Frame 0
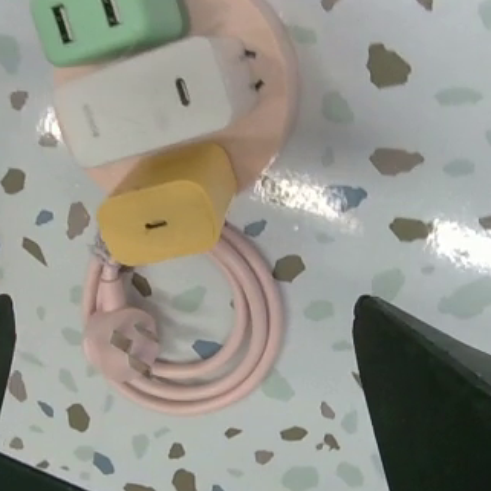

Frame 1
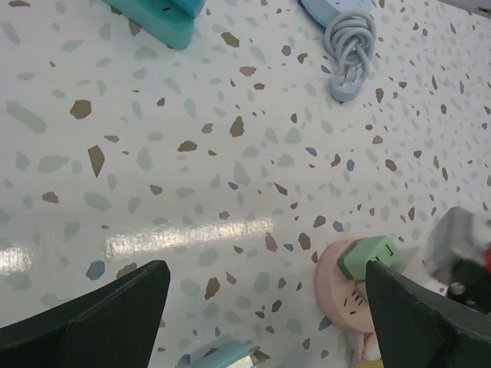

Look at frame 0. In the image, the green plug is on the left.
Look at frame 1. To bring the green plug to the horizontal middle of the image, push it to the left.
